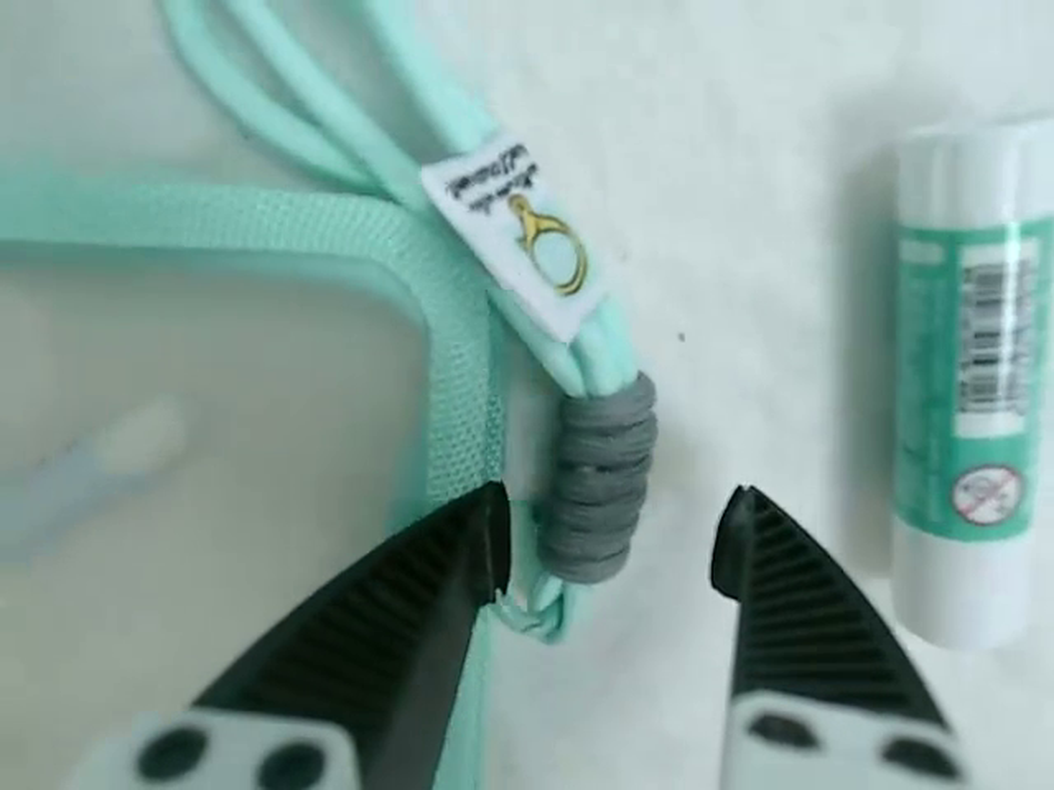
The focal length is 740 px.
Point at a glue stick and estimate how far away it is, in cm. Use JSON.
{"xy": [972, 379], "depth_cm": 11.6}
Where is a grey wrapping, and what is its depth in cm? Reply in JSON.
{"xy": [596, 478], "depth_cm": 13.0}
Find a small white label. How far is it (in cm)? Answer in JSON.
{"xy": [513, 231], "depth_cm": 11.8}
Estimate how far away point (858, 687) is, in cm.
8.3
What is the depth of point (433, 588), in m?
0.10
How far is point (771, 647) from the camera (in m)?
0.09
